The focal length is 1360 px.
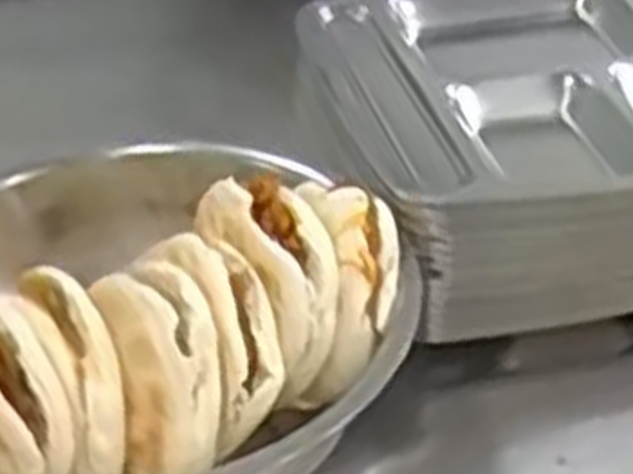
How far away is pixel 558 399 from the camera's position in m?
0.793

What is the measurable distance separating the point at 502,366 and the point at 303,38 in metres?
0.249

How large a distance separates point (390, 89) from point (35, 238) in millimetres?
220

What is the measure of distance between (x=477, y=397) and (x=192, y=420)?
0.221m

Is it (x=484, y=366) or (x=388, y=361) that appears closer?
(x=388, y=361)

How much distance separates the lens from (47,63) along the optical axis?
1480 millimetres

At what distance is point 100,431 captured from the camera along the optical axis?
0.606 meters

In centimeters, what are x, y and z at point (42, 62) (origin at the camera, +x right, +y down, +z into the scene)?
(-28.9, -18.5, 146.1)

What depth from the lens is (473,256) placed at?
719 millimetres

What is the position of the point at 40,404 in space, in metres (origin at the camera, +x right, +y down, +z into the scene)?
(-0.116, 0.071, 0.586)

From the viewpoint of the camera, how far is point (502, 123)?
79.6 centimetres

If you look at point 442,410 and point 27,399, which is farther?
point 442,410

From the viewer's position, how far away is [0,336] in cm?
59.3

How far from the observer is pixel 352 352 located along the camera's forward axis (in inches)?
26.38

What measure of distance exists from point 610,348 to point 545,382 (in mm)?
43

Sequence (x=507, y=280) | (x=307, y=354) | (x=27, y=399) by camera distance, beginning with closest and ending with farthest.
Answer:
(x=27, y=399)
(x=307, y=354)
(x=507, y=280)

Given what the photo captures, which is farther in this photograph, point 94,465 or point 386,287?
point 386,287

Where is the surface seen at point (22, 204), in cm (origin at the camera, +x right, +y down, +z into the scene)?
(-16.6, -1.8, 78.5)

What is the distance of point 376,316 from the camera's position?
666 millimetres

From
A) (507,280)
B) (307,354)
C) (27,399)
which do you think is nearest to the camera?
(27,399)

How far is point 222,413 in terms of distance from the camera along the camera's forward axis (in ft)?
2.073

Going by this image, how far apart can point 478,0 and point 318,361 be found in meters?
0.353

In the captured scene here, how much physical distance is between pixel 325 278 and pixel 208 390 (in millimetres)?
83
